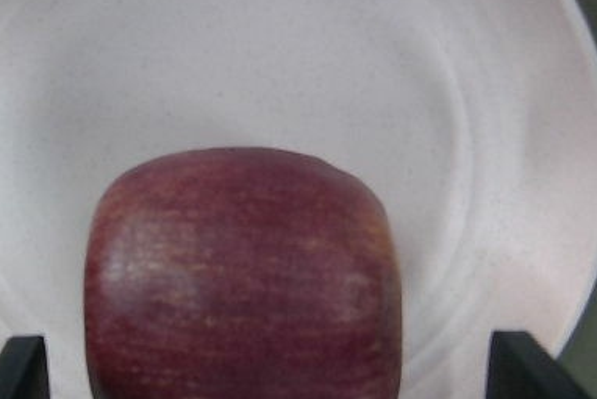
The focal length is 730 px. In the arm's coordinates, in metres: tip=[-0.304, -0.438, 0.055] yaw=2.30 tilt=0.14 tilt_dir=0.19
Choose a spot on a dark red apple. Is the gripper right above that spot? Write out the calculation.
Dark red apple: pixel (243, 287)
Spot straight below the gripper: (265, 353)
Gap right in the image ≈ -0.004 m
Gap up in the image ≈ 0.022 m
Image right, in the arm's axes = (cos(yaw), sin(yaw)) = (cos(2.30), sin(2.30)) = (-0.666, 0.746)
Image up, in the arm's axes = (-sin(yaw), cos(yaw)) = (-0.746, -0.666)
Move = gap right × image right + gap up × image up = -0.004 × (-0.666, 0.746) + 0.022 × (-0.746, -0.666) = (-0.014, -0.018) m
Target = tip + move = (-0.304, -0.438) + (-0.014, -0.018) = (-0.318, -0.456) m
Length of the move = √((-0.014)² + (-0.018)²) = 0.023 m
Lined up (within 0.02 m)? 0.023 ≥ 0.02, so no
